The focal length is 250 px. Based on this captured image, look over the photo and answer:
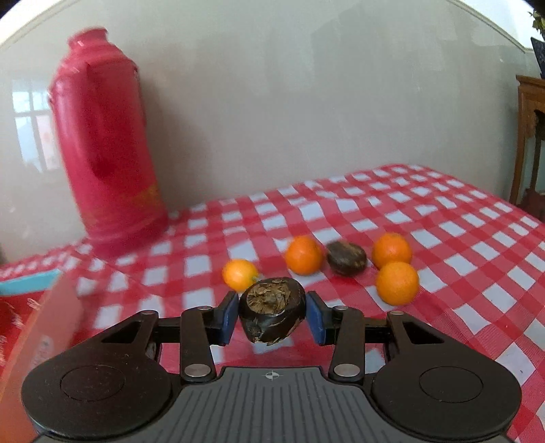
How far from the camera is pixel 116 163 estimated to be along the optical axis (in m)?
0.29

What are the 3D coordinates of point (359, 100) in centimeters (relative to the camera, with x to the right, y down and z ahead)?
(18.8, -29.2, 47.0)

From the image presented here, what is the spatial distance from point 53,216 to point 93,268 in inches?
9.73

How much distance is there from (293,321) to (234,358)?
84 millimetres

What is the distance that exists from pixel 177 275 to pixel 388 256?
0.23 m

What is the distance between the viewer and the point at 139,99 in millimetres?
314

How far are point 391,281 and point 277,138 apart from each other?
1.219ft

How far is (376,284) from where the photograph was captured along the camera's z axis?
8.01 inches

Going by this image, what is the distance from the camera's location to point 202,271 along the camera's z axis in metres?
0.29

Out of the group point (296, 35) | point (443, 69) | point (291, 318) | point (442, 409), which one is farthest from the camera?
point (443, 69)

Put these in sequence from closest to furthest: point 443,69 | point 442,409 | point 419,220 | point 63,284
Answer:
point 442,409, point 63,284, point 419,220, point 443,69

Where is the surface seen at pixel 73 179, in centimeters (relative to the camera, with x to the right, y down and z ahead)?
(-28.7, -8.1, 27.8)

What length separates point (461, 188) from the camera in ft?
1.31

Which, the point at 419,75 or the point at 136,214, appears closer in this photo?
the point at 136,214

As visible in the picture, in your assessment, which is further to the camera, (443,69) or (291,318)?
(443,69)

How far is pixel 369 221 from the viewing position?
33.5 cm

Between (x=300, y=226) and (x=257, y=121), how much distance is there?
23.6cm

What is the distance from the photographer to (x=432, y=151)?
567mm

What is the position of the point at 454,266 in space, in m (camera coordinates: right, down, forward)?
(0.199, 0.034, 0.226)

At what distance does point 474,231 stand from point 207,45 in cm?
53.3

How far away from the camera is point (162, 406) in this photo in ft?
0.15

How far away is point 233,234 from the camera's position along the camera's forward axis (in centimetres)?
34.1
